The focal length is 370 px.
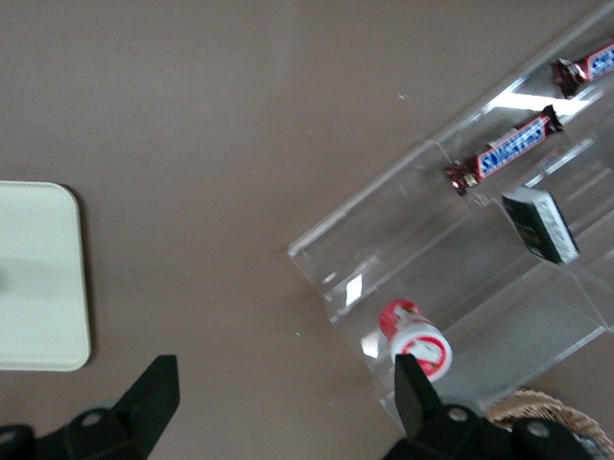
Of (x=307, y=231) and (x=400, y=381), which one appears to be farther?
(x=307, y=231)

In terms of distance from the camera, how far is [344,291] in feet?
1.68

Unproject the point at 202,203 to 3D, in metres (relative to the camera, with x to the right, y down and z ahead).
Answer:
(-0.143, -0.035, 0.486)

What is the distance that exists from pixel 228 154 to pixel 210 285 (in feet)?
0.59

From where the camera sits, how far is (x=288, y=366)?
21.01 inches

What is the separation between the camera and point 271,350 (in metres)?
0.53

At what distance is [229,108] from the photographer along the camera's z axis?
0.46 m

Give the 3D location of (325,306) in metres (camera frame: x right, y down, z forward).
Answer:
(0.020, 0.106, 0.516)

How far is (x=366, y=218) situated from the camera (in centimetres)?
49.3

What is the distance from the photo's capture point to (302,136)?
472 mm

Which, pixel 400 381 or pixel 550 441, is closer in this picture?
pixel 550 441

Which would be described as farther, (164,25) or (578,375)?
(578,375)

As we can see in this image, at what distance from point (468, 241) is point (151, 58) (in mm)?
471

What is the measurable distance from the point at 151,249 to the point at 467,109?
45.3cm

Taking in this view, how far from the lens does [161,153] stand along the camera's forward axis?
18.62 inches

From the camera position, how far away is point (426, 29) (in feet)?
1.47

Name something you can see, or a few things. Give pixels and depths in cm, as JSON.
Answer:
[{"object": "red-lidded gum bottle", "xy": [414, 339], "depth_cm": 34.3}, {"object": "tray", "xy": [38, 278], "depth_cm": 50.1}]

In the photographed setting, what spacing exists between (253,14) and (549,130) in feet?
1.24
